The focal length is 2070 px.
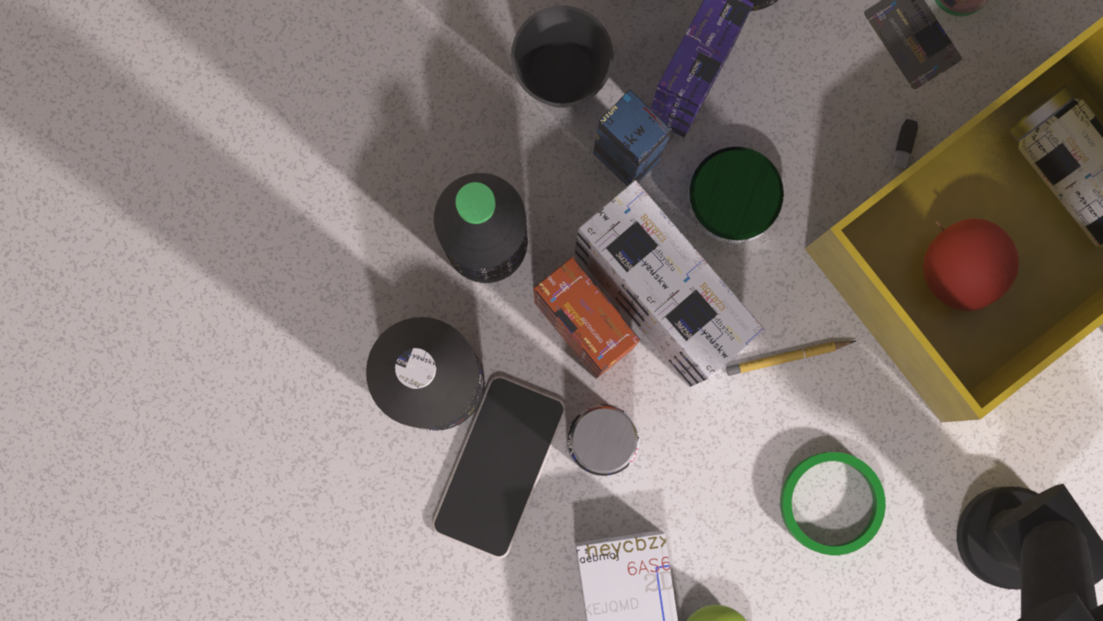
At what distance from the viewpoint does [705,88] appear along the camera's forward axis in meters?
1.717

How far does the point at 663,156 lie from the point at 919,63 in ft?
0.821

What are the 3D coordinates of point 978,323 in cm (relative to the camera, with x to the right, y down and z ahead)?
(38.8, 1.2, 188.1)

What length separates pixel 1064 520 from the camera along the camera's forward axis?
1.662 meters

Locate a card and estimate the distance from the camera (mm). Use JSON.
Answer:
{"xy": [913, 39], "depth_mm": 1901}

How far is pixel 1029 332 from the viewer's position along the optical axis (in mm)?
1881

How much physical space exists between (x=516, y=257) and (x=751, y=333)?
0.757 feet

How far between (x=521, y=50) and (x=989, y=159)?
43.8cm

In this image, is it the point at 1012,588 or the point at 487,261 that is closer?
the point at 487,261

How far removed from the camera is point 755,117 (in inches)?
74.66

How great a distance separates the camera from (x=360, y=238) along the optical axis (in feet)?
6.192

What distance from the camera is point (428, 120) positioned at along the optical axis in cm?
189.5

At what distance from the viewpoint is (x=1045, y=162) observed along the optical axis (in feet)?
6.031

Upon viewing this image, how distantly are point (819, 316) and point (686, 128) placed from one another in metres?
0.211

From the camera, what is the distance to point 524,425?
186.8 centimetres

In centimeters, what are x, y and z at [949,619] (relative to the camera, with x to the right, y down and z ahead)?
(35.8, 27.8, 186.6)
